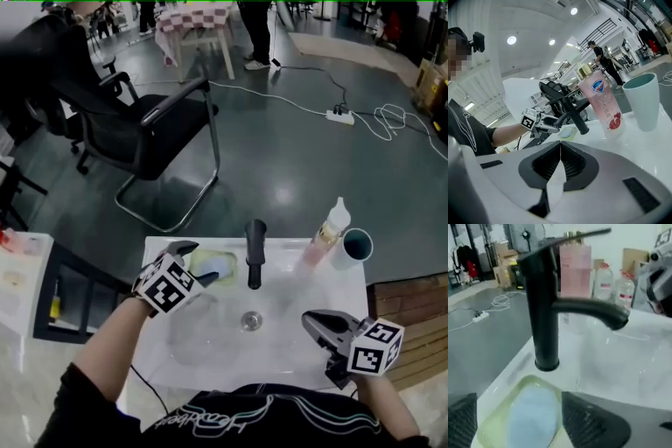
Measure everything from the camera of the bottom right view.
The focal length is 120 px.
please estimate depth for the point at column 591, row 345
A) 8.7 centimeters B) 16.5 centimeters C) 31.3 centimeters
C
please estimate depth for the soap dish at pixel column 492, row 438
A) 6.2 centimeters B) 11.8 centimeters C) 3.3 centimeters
B
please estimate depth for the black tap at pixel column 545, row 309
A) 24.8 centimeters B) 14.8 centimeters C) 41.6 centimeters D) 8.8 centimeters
B
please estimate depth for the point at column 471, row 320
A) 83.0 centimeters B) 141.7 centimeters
B
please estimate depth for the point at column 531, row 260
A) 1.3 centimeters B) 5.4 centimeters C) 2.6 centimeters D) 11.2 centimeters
D
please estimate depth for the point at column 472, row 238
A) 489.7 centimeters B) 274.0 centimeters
B
